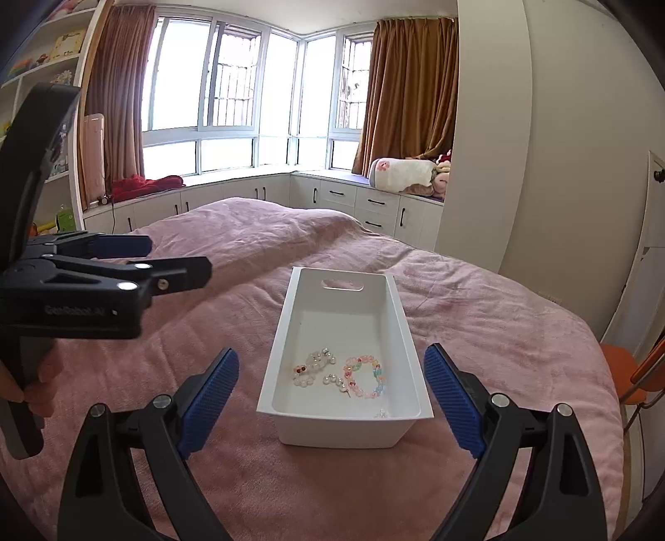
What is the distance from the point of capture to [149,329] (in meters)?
0.384

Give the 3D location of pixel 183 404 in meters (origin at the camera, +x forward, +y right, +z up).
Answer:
(0.070, -0.052, -0.045)

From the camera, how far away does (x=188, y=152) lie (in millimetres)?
1871

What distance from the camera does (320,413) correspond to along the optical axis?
321mm

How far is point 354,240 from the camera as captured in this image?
835mm

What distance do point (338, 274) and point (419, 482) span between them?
0.366 m

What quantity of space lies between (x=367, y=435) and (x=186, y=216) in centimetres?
115.6

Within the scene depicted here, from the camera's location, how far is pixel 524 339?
434 mm

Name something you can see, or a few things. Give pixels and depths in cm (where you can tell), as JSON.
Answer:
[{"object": "pastel bead bracelet", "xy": [366, 375]}, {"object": "white pearl bracelet", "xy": [313, 366]}, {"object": "white rectangular tray", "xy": [274, 358], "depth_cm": 28.2}]

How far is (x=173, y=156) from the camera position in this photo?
1.763 meters

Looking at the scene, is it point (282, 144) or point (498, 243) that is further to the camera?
point (282, 144)

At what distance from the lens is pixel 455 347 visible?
0.429 metres

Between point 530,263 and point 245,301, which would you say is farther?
point 530,263

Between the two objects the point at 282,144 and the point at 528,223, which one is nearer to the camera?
the point at 528,223

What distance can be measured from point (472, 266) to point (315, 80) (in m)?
2.801

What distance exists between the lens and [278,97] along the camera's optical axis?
2358 millimetres

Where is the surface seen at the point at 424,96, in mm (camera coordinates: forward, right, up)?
(1643, 775, 1502)

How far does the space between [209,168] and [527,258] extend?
262.8 cm
